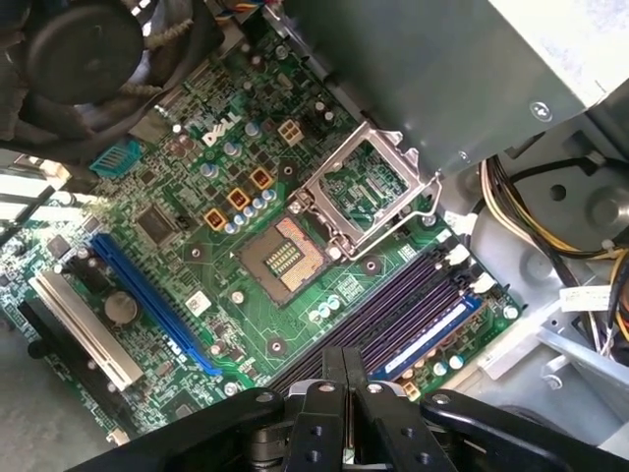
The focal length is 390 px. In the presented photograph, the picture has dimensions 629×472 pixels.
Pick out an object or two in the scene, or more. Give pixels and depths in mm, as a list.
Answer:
- CPU socket (284, 259): 233 mm
- motherboard (197, 246): 237 mm

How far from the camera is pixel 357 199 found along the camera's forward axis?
23.1 centimetres

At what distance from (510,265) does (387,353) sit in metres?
0.094

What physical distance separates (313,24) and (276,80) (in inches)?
1.73

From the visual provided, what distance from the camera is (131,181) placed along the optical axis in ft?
0.784

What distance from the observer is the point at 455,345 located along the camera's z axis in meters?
0.227

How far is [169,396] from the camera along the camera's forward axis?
0.788 feet

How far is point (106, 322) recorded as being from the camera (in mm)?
242

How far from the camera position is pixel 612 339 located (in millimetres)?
202

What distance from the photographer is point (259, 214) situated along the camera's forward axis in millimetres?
233

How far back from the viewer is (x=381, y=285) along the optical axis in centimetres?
22.8

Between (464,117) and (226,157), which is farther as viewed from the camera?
(226,157)

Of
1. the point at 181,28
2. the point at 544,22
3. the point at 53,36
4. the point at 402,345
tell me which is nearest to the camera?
the point at 544,22

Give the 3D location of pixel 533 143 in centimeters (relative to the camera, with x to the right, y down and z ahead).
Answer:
(13.2, -5.9, 23.3)

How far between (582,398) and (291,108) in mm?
252

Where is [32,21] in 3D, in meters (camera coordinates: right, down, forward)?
(-0.084, -0.065, 0.114)

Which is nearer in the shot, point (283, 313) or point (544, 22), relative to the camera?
point (544, 22)

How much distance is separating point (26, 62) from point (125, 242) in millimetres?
134
